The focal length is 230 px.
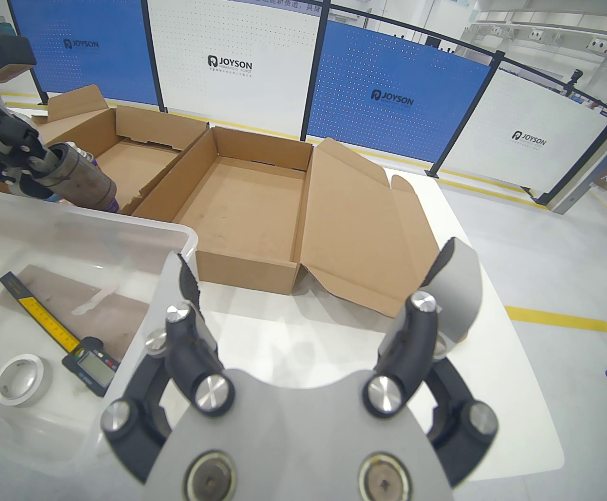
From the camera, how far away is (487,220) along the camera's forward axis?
1.97 m

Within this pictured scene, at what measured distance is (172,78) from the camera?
6.819 feet

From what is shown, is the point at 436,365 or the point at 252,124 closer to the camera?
the point at 436,365

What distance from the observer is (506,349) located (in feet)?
0.99

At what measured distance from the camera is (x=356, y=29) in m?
1.69

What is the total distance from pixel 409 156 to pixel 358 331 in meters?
2.58

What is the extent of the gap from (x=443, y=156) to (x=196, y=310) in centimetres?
285.2

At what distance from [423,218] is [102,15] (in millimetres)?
3022

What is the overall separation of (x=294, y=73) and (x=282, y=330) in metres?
2.33

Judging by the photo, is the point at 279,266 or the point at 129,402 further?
the point at 279,266

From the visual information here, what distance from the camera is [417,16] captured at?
2.04m

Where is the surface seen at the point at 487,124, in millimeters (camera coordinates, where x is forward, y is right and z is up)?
(2026, 1723, 1096)

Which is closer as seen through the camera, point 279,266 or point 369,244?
point 279,266

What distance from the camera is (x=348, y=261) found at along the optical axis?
298 mm

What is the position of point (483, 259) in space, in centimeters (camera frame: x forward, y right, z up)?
(161.0, 131.2, -13.3)

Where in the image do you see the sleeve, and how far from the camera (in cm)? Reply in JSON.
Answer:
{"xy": [81, 178], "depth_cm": 23.0}

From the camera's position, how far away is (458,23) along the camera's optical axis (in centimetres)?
207.9

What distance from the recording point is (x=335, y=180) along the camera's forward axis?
0.41 metres

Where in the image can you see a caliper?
(57, 332)

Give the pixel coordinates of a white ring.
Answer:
(21, 372)
